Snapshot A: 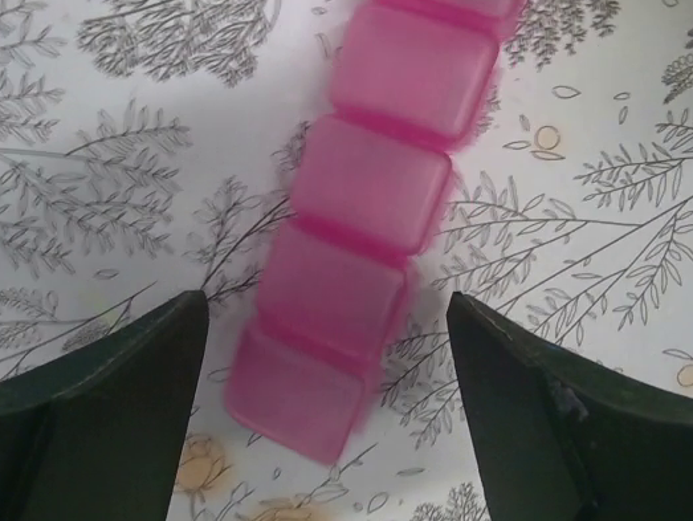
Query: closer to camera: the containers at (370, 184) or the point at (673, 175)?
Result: the containers at (370, 184)
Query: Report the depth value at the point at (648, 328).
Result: 17.2 centimetres
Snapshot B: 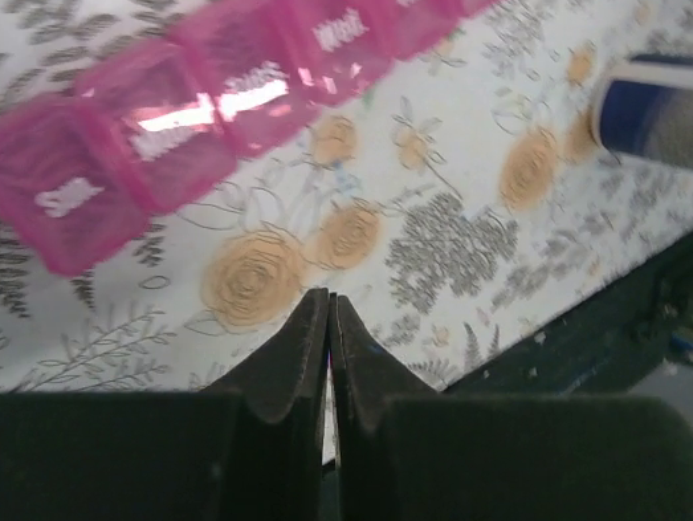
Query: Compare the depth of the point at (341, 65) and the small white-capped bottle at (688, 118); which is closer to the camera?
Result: the point at (341, 65)
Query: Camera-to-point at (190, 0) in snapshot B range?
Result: 13.8 centimetres
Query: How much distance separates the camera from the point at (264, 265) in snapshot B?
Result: 18.8 centimetres
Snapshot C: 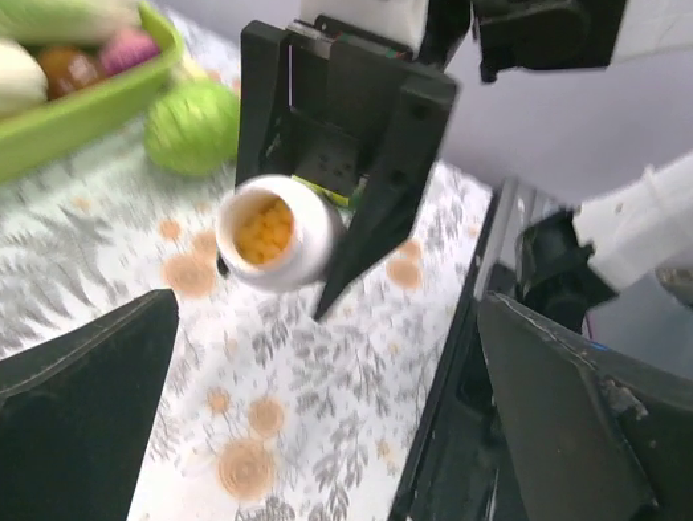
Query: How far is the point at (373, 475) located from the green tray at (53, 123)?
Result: 38.2 centimetres
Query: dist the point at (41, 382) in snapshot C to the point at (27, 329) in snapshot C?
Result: 34.9 centimetres
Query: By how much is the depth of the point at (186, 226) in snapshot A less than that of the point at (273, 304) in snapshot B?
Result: 5.2 centimetres
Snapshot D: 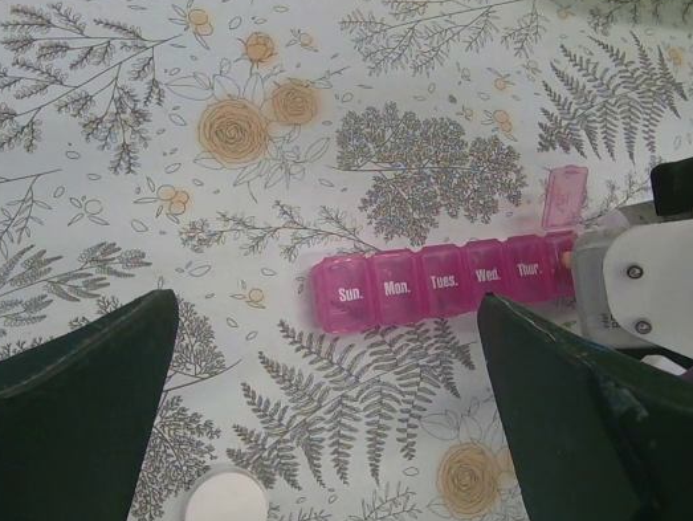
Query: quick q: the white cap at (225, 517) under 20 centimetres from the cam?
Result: no
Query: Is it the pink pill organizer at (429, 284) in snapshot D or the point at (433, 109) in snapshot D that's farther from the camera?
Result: the point at (433, 109) in snapshot D
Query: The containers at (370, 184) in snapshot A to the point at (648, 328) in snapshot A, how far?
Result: 10.9 centimetres
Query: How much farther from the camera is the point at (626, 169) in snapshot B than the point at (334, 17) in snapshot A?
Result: 16.5 centimetres
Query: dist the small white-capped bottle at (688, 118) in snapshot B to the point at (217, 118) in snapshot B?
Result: 20.4 centimetres
